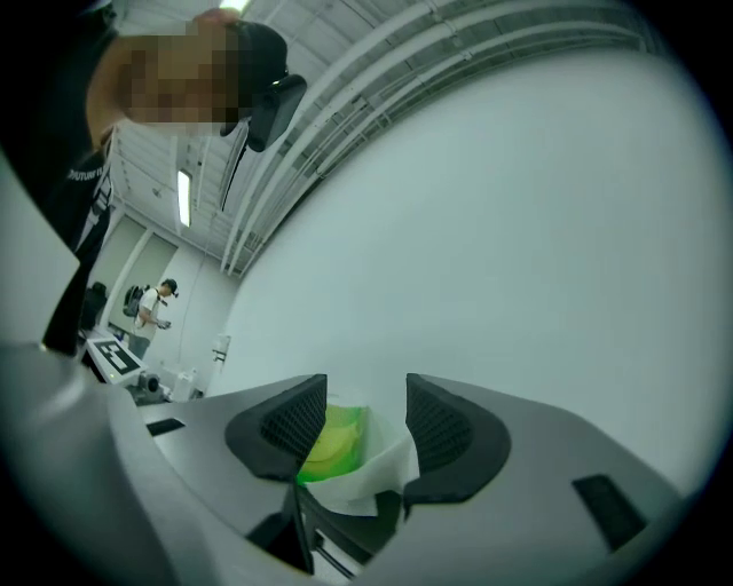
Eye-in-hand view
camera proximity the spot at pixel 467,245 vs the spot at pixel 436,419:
the spot at pixel 436,419
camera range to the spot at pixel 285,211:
1500 mm
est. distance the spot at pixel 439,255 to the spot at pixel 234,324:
1974 mm
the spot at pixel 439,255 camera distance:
229 mm
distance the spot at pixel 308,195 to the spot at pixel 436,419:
1823 mm
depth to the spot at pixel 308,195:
1498 mm
